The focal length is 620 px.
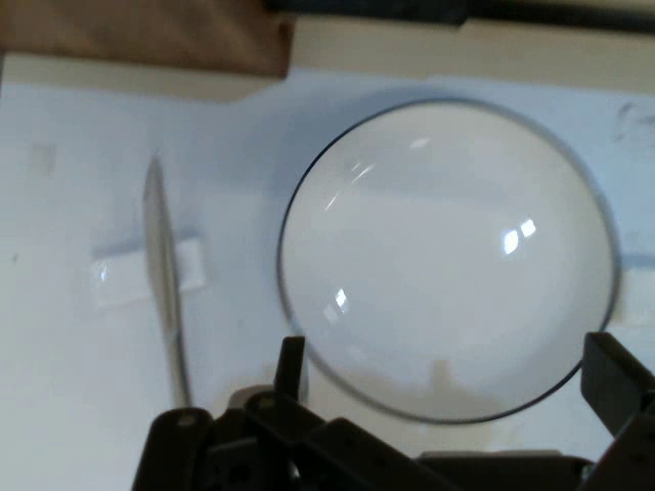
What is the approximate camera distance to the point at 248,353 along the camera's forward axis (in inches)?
14.96

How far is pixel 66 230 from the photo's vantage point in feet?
1.325

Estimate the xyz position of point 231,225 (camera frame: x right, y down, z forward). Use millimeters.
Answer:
(-61, -12, 389)

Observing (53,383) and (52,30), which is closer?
(52,30)

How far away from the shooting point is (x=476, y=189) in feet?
1.206

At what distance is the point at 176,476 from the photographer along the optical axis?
0.335ft

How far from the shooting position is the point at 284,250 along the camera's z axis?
1.157 feet

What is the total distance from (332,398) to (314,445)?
0.270 metres

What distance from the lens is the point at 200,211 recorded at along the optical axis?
1.289 ft

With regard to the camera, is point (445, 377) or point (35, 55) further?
point (35, 55)

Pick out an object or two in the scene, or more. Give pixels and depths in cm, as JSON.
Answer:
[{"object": "silver knife", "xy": [163, 265], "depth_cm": 39.1}, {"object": "plate", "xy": [450, 261], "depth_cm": 36.7}]

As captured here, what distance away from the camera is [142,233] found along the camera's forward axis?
39.6cm

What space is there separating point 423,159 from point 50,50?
24.0cm

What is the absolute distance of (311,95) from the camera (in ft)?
1.279

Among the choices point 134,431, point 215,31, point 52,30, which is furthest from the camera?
point 134,431

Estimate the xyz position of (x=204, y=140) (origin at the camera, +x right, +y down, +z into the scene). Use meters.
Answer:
(-0.079, -0.067, 0.397)

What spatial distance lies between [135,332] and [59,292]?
0.058 meters

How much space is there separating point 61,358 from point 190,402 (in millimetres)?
89
